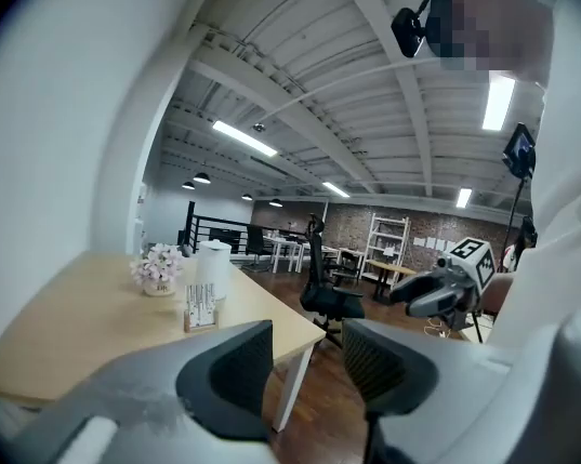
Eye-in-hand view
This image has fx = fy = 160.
Which is at a greater distance from the camera, the spot at pixel (x=311, y=133) or the holder at (x=200, y=308)? Answer: The spot at pixel (x=311, y=133).
The spot at pixel (x=200, y=201) or the spot at pixel (x=280, y=109), farther from camera? Answer: The spot at pixel (x=200, y=201).
Estimate the camera's range to the spot at pixel (x=377, y=257). Report lengths in centimetres. Answer: 411 cm.
What's the depth of the spot at pixel (x=190, y=322) in this frame in centimetres? Answer: 39 cm.
How far off is the spot at pixel (x=414, y=217) from whoever took this picture in centimetres? Answer: 369 cm.
